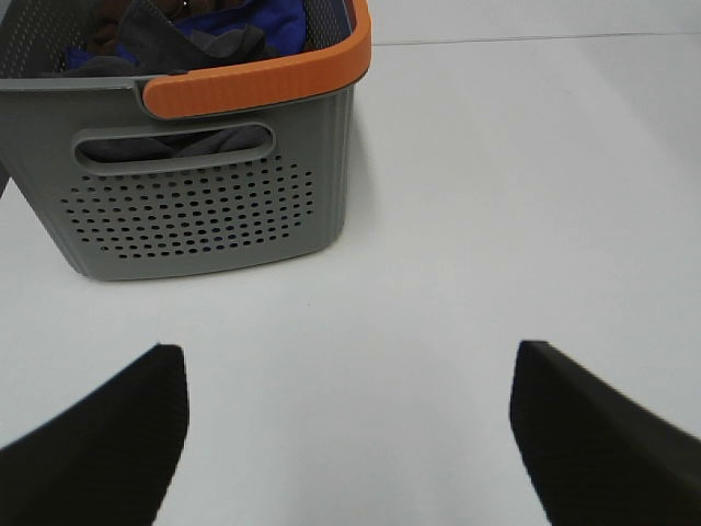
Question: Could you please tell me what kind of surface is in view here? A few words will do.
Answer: A plain white, table-like surface

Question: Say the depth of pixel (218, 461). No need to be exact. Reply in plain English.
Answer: 35 centimetres or so.

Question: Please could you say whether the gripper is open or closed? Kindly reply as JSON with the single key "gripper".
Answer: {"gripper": "open"}

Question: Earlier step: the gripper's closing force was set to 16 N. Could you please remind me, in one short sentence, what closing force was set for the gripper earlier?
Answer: The gripper's closing force was set to 16 N.

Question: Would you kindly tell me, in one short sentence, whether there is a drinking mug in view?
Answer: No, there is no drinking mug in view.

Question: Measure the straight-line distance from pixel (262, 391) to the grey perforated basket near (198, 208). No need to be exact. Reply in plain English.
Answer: That's roughly 14 centimetres.

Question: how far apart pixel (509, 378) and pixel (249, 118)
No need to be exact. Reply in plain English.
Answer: Close to 26 centimetres.

